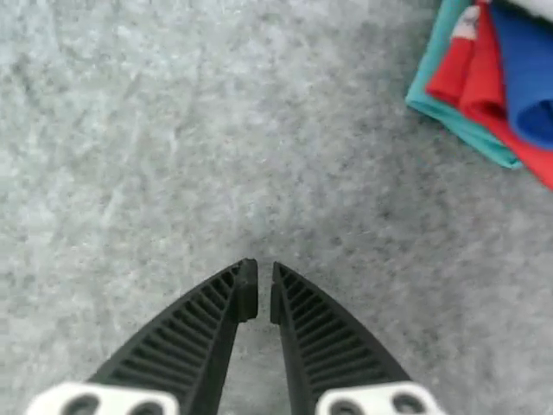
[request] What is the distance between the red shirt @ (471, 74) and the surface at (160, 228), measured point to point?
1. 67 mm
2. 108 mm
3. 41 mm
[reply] 2
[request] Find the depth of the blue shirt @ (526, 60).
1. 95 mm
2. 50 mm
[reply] 1
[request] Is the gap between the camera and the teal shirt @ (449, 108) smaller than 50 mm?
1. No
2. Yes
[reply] 1
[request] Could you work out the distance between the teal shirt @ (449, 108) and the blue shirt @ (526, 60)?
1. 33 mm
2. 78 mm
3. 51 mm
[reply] 1
